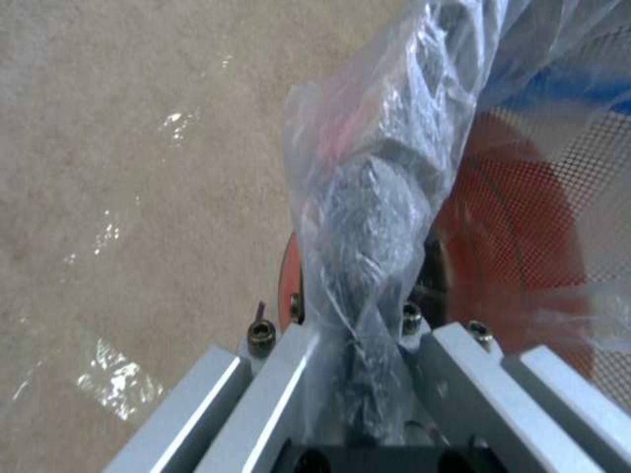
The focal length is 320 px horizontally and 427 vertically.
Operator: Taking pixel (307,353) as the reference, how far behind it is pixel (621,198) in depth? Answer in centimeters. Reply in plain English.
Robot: Subtracting the depth of pixel (307,353) from that of pixel (621,198) gives 8 cm.
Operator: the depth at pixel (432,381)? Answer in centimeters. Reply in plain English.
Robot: The distance from the camera to pixel (432,381) is 9 cm.
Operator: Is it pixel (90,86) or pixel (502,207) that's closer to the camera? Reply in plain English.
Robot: Comparing pixel (90,86) with pixel (502,207), the nearer to the camera is pixel (502,207).
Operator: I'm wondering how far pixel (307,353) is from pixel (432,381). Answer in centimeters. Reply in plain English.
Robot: In the real scene, pixel (432,381) and pixel (307,353) are separated by 4 cm, point to point.
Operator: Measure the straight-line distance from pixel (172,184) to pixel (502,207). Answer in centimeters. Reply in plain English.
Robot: The 3D distance between pixel (172,184) and pixel (502,207) comes to 42 cm.
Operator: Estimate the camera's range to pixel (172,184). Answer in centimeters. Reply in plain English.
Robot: The camera is separated from pixel (172,184) by 47 cm.
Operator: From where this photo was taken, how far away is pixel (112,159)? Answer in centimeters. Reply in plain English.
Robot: The range from the camera to pixel (112,159) is 44 cm.
